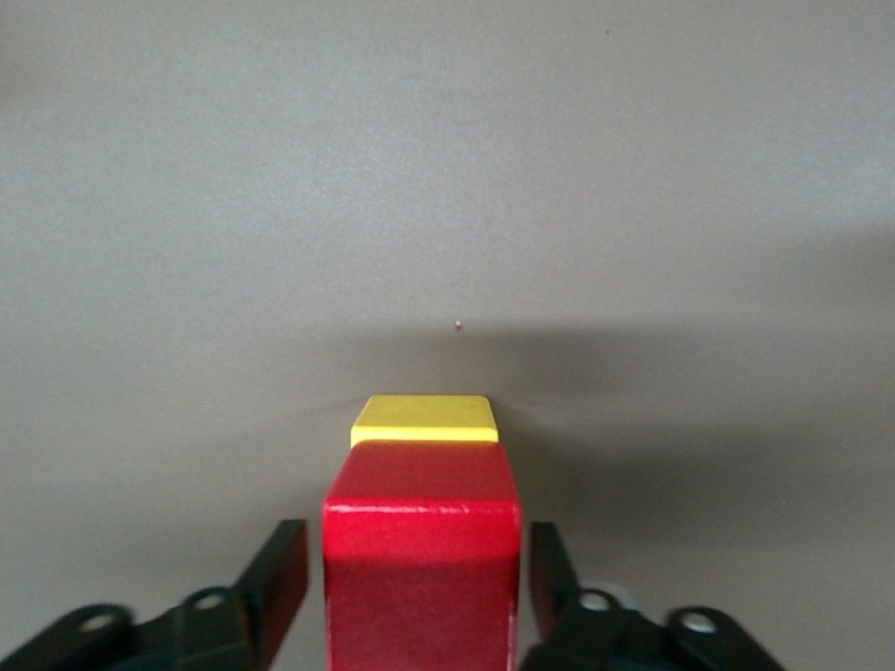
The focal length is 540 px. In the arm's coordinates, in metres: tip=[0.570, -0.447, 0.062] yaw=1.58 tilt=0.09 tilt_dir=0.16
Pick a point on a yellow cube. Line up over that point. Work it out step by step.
Yellow cube: pixel (389, 418)
Going straight down, the gripper lands at: (417, 546)
Error right in the image ≈ -0.011 m
Error up in the image ≈ 0.030 m
Image right, in the arm's axes = (cos(yaw), sin(yaw)) = (cos(1.58), sin(1.58)) = (-0.009, 1.000)
Image up, in the arm's axes = (-sin(yaw), cos(yaw)) = (-1.000, -0.009)
Move = error right × image right + error up × image up = -0.011 × (-0.009, 1.000) + 0.030 × (-1.000, -0.009) = (-0.030, -0.011) m
Target = tip + move = (0.570, -0.447) + (-0.030, -0.011) = (0.540, -0.458) m
Distance to move = √((-0.030)² + (-0.011)²) = 0.032 m
Lined up already (within 0.02 m)? 0.032 ≥ 0.02, so no
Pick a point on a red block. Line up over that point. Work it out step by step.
Red block: pixel (421, 516)
Going straight down, the gripper lands at: (417, 546)
Error right in the image ≈ 0.002 m
Error up in the image ≈ 0.023 m
Image right, in the arm's axes = (cos(yaw), sin(yaw)) = (cos(1.58), sin(1.58)) = (-0.009, 1.000)
Image up, in the arm's axes = (-sin(yaw), cos(yaw)) = (-1.000, -0.009)
Move = error right × image right + error up × image up = 0.002 × (-0.009, 1.000) + 0.023 × (-1.000, -0.009) = (-0.023, 0.002) m
Target = tip + move = (0.570, -0.447) + (-0.023, 0.002) = (0.547, -0.445) m
Distance to move = √((-0.023)² + 0.002²) = 0.023 m
Lined up already (within 0.02 m)? 0.023 ≥ 0.02, so no
